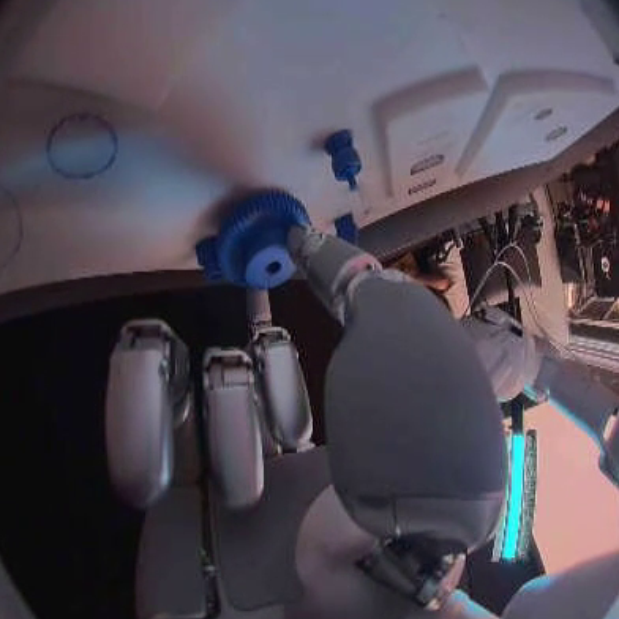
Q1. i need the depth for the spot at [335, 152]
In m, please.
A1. 0.091

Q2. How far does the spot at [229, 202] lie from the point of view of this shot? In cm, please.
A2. 10.8

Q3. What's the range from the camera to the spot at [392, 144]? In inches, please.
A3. 3.6

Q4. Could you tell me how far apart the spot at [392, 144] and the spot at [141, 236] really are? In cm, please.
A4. 13.7

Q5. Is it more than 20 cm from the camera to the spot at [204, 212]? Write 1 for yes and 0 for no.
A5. 0

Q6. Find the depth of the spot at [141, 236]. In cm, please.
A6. 9.2

